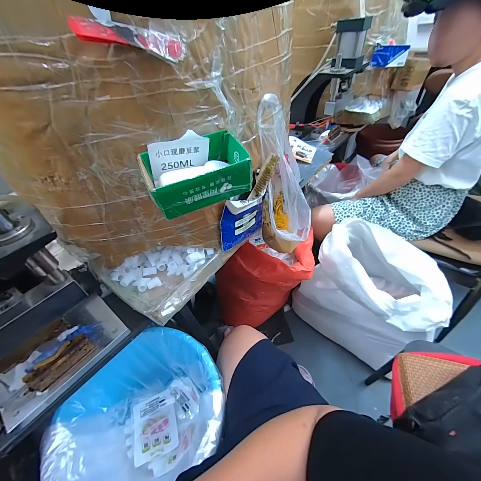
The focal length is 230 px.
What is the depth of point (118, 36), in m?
0.260
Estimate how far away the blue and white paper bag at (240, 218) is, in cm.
55.5
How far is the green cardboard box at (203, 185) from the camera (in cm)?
36.0
